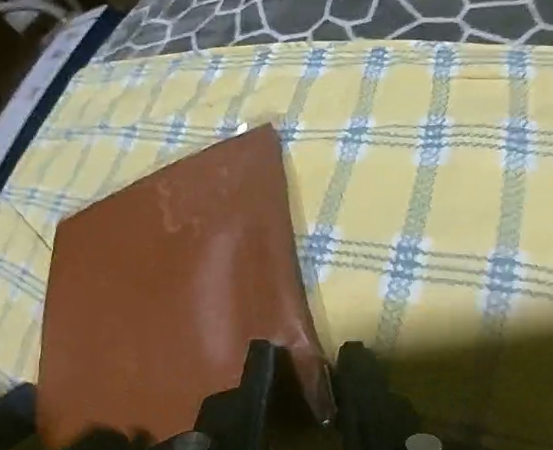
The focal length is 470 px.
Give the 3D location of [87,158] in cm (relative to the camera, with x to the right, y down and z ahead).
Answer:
(-9.8, -3.5, 23.0)

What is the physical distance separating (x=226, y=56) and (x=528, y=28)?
143 mm

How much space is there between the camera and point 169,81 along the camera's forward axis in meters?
0.233

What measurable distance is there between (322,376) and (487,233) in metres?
0.062

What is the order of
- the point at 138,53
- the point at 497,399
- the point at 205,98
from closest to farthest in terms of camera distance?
the point at 497,399 < the point at 205,98 < the point at 138,53

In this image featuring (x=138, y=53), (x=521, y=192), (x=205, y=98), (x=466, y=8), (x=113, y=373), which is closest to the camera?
(x=521, y=192)

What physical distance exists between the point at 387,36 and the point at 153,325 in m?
0.150

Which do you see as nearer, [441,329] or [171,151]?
[441,329]

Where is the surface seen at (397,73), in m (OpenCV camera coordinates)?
(0.047, -0.060, 0.174)

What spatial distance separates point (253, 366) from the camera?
10.9 cm

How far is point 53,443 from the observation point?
14.4 centimetres

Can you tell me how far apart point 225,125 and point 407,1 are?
0.103 metres

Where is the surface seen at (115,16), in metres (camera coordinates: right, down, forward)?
(-0.282, -0.358, 0.725)

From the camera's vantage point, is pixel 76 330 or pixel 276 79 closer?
pixel 76 330

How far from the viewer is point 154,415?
0.135 meters

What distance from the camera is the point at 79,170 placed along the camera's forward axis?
0.228 metres

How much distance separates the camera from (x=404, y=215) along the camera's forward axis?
0.141 meters

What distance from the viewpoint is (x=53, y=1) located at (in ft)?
3.094

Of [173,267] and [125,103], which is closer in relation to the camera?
[173,267]

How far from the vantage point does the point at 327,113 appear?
176mm

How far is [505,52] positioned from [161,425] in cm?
18.0

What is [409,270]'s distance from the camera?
131 millimetres

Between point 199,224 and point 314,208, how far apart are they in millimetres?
41
